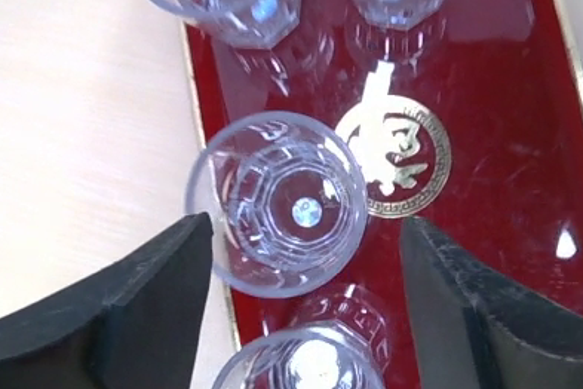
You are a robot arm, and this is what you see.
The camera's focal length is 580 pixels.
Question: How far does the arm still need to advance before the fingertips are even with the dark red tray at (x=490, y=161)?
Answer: 0.083m more.

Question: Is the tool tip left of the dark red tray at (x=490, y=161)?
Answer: Yes.

